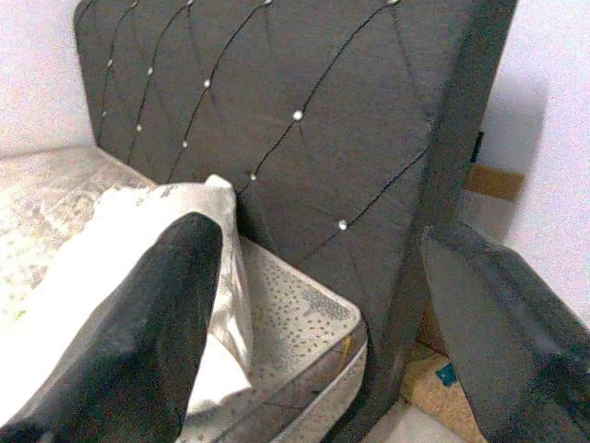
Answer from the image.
closer to camera: the headboard at (304, 121) or the spot at (256, 395)?
=> The spot at (256, 395)
closer to camera: the spot at (188, 36) or the spot at (61, 318)?
=> The spot at (61, 318)
closer to camera: the spot at (430, 429) or the spot at (363, 140)?
=> The spot at (363, 140)
closer to camera: the spot at (384, 161) or the spot at (182, 288)?
=> The spot at (182, 288)
How far is the headboard at (304, 121) to the spot at (182, 288), in metres?
=> Approx. 0.601 m
Between the spot at (363, 140) and the spot at (384, 161), what's the distance, in metres?
=> Approx. 0.047 m
Kindly provide the distance between the spot at (61, 318) and the spot at (188, 36). Report lengths in metres.
=> Approx. 0.599 m
